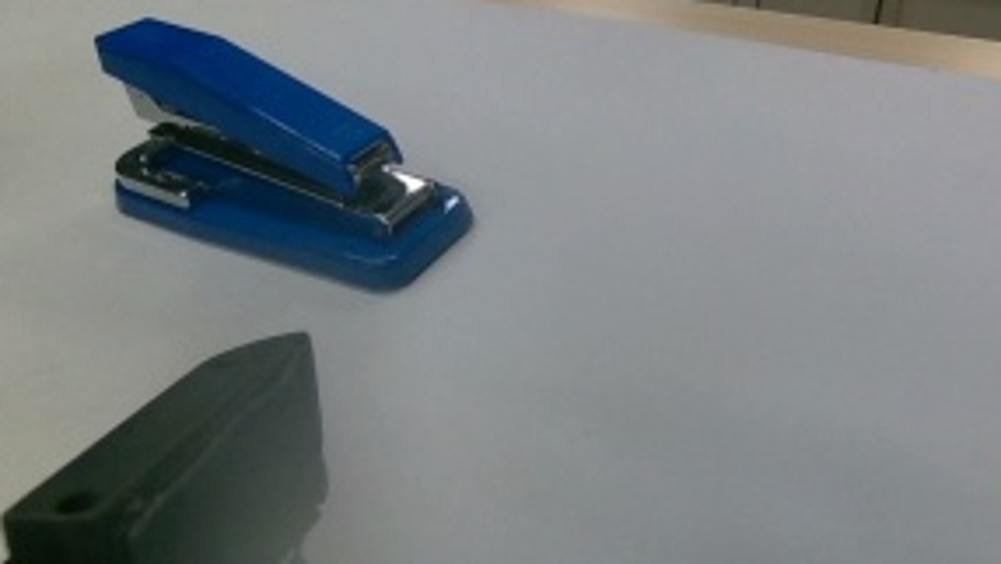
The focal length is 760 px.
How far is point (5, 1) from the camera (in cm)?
45.8
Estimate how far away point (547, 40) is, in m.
0.39
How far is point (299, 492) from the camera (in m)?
0.08
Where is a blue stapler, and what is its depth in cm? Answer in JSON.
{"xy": [264, 169], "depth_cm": 25.1}
